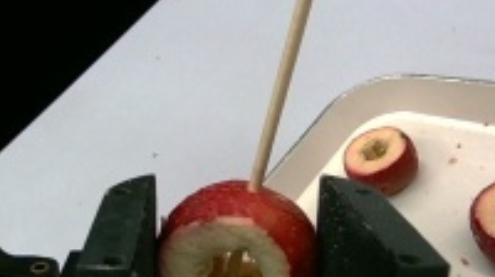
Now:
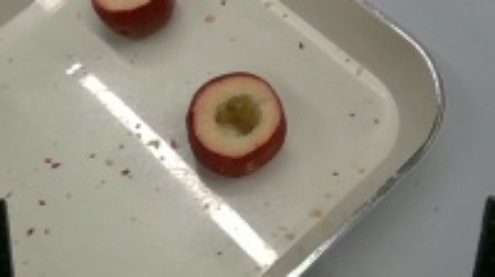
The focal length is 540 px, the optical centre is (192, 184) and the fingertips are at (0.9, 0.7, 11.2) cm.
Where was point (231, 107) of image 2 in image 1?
out of view
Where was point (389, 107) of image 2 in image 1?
out of view
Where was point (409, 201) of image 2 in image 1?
out of view
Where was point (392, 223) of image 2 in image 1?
out of view
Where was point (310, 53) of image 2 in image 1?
out of view
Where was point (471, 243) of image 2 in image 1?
out of view
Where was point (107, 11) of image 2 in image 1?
[366, 175]
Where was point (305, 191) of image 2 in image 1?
out of view
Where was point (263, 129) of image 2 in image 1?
out of view
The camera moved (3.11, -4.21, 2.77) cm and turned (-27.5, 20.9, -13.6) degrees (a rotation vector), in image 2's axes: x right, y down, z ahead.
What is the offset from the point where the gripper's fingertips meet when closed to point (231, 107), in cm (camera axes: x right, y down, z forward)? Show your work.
In image 1: out of view, so can't triangulate
Depth by eye ≈ 16.2 cm
Right of the camera = (x - centre x) * depth / focal length = (231 - 192) * 16.2 / 540 = 1.2 cm
Down from the camera = (y - centre y) * depth / focal length = (107 - 184) * 16.2 / 540 = -2.3 cm
From the fingertips = (right, down, depth) - fingertips = (1.2, -2.3, 16.2) - (0.9, 0.7, 11.2) = (0.3, -3.0, 5.0) cm
If I closed now, would that point be between the fingertips? no
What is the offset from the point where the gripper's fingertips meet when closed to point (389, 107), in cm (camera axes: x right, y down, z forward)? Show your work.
In image 1: out of view, so can't triangulate
Depth by eye ≈ 17.3 cm
Right of the camera = (x - centre x) * depth / focal length = (389 - 192) * 17.3 / 540 = 6.3 cm
Down from the camera = (y - centre y) * depth / focal length = (107 - 184) * 17.3 / 540 = -2.5 cm
From the fingertips = (right, down, depth) - fingertips = (6.3, -2.5, 17.3) - (0.9, 0.7, 11.2) = (5.4, -3.2, 6.1) cm
If I closed now, would that point be between the fingertips? no
